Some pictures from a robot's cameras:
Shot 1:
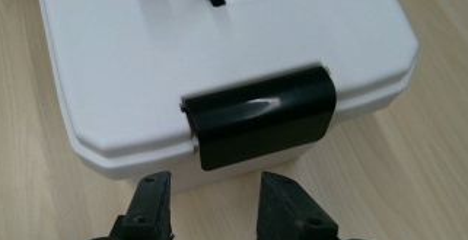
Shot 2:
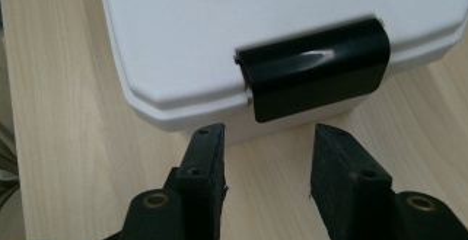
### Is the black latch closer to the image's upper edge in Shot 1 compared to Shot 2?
no

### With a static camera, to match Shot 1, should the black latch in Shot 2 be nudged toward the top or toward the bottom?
toward the bottom

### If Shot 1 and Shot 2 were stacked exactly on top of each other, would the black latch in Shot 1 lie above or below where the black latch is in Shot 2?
below

